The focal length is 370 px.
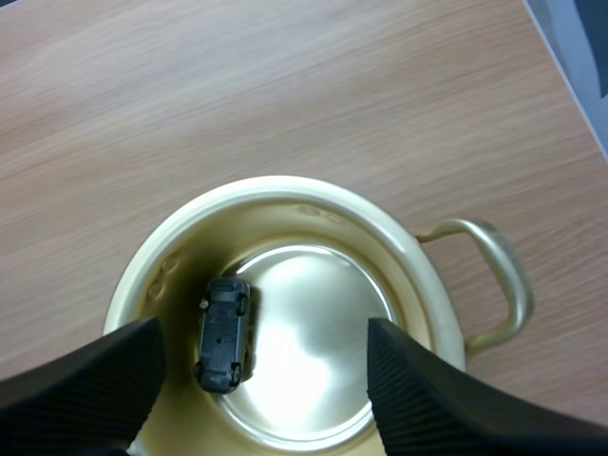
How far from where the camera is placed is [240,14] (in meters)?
0.283

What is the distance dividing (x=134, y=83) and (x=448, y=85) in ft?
0.774

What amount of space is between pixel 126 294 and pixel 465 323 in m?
0.185

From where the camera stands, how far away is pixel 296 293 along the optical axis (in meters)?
0.229

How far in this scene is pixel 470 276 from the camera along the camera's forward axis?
214mm

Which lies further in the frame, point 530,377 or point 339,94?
point 339,94

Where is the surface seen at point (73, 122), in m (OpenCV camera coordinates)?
(-0.187, -0.088, 0.293)

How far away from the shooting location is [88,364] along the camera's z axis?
0.261 feet

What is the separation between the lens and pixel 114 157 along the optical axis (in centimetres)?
27.9

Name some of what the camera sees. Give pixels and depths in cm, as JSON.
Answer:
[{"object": "dark toy car", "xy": [223, 332], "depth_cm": 21.6}]

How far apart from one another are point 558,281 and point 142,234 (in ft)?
0.869

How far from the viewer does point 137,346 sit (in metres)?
0.099

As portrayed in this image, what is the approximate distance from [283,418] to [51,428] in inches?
6.65

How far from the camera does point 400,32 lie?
0.254 meters

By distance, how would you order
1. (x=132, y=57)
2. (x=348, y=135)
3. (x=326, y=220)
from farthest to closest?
(x=132, y=57), (x=348, y=135), (x=326, y=220)

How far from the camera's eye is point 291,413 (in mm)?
217

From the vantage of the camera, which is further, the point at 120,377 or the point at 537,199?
the point at 537,199

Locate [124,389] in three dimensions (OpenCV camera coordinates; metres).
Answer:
(-0.046, 0.040, 0.093)
